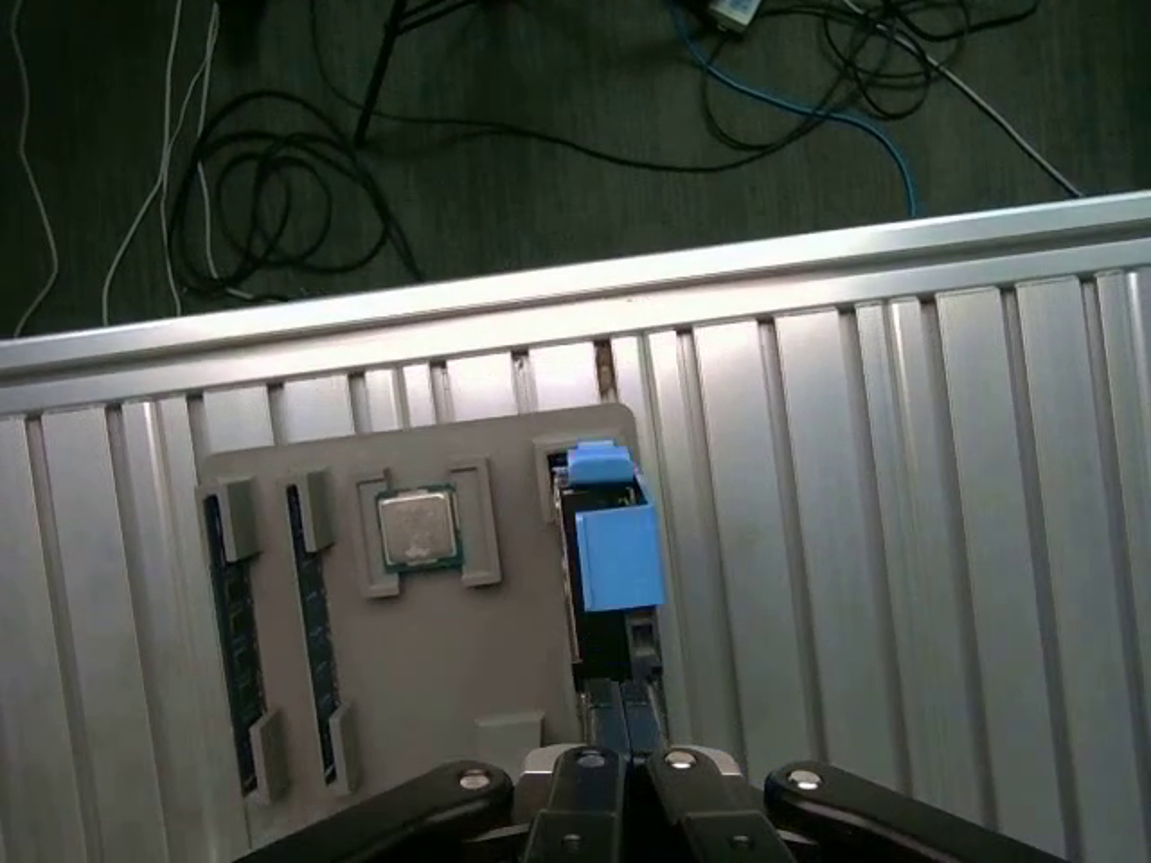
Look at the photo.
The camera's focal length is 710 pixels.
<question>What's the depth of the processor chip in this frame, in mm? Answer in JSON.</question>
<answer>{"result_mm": 324}</answer>
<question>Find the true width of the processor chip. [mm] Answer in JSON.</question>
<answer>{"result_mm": 34}</answer>
